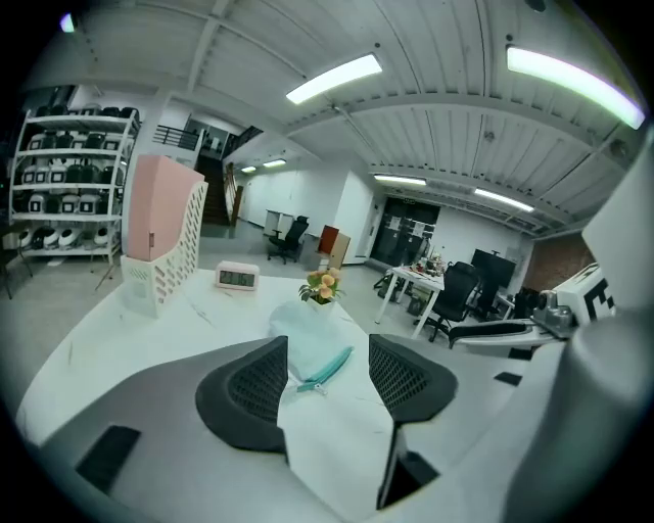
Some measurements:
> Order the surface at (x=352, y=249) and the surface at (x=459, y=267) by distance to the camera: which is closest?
the surface at (x=459, y=267)
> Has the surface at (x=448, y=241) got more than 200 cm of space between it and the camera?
yes
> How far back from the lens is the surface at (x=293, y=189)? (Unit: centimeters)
approx. 402 cm
